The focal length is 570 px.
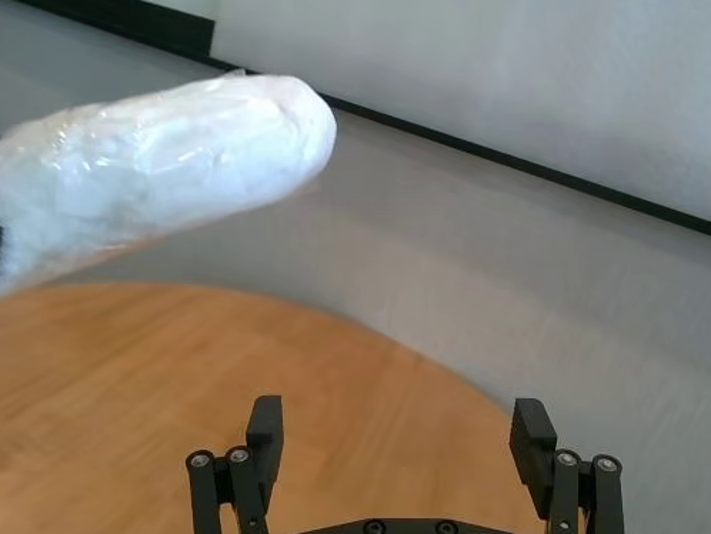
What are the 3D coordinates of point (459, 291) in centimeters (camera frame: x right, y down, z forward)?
(11.5, 2.8, 62.4)

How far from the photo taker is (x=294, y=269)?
2.424ft

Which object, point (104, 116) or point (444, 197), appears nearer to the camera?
point (104, 116)

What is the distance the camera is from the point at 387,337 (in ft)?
2.23

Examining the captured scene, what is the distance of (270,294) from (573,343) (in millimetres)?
392

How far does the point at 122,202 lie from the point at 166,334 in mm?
421

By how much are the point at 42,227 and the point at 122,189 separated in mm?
25

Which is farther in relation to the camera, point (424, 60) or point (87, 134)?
point (424, 60)

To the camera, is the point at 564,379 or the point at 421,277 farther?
the point at 421,277

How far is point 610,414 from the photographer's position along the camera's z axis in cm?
56.0

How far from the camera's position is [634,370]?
21.34 inches

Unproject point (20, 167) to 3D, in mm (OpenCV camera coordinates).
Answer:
(-94, -28, 158)

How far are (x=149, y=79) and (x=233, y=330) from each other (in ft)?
1.46

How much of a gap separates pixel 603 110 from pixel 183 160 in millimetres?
452

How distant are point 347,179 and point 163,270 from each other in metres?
0.37

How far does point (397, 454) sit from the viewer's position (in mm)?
474

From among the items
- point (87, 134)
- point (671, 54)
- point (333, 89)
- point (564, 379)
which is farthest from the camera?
point (333, 89)

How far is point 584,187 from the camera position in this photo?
512 mm

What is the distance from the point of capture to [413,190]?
63.3 cm

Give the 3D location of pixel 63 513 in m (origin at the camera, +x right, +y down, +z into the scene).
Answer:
(-0.175, 0.148, 0.337)

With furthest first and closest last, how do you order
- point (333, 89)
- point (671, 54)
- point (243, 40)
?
point (243, 40), point (333, 89), point (671, 54)

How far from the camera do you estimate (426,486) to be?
446mm

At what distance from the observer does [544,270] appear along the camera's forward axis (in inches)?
22.48
